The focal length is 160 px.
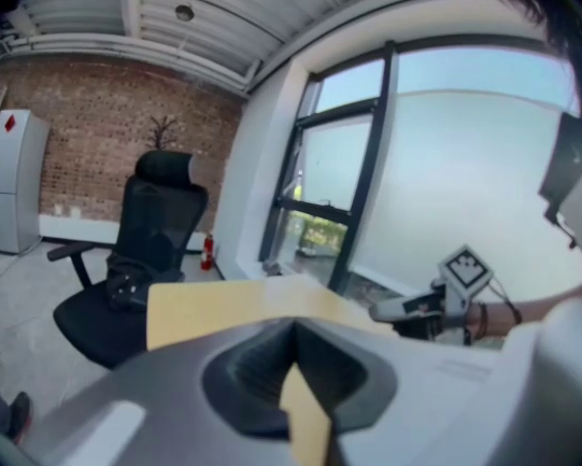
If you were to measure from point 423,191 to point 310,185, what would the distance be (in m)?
0.927

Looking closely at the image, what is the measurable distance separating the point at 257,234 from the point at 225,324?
1.311 m

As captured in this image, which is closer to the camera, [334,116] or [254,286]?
[254,286]

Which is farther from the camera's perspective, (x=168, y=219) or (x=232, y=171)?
(x=232, y=171)

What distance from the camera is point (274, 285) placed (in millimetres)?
573

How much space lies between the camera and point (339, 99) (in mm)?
1269

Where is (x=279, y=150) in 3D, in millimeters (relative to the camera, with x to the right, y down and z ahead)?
(-116, -821, 1508)

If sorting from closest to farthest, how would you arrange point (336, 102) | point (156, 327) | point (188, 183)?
1. point (156, 327)
2. point (188, 183)
3. point (336, 102)

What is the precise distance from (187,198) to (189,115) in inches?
78.39

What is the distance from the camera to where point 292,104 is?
56.69 inches

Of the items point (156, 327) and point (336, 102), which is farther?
point (336, 102)

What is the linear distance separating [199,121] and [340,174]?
209.0 cm

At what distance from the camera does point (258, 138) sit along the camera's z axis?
4.964 ft

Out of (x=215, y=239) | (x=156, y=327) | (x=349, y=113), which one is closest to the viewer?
(x=156, y=327)

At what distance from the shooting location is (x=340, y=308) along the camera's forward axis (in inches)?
20.55

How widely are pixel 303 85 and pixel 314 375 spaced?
2.198 metres

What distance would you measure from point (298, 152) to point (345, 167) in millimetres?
614

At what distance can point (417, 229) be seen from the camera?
75.3 centimetres

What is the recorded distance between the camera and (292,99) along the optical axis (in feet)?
4.657

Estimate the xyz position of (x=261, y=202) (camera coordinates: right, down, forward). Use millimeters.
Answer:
(-282, -294, 1549)

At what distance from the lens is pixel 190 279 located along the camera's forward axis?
1673mm

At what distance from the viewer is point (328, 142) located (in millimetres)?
1337

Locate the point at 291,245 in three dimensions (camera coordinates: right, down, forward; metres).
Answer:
(0.000, 0.134, 1.679)
